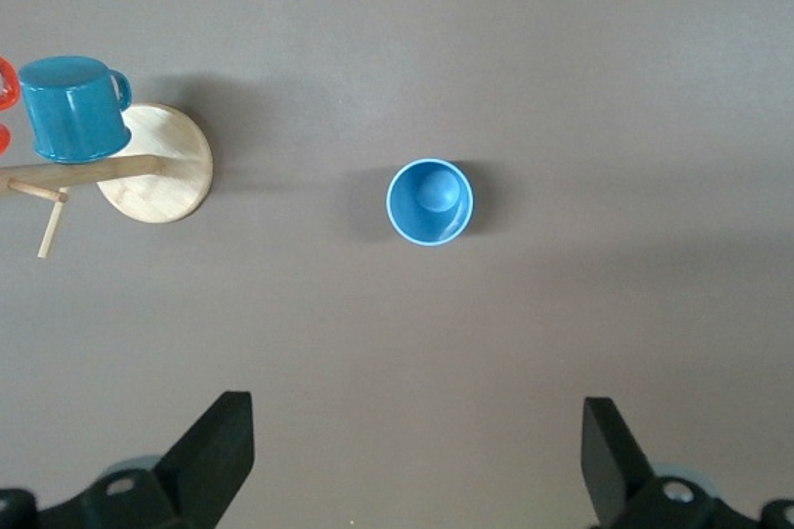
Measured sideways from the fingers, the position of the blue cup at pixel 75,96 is 30.1 centimetres left.
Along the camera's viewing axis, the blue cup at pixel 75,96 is 45.6 centimetres out.
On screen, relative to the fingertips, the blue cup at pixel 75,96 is higher.
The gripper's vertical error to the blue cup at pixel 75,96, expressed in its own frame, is 13.6 centimetres up.
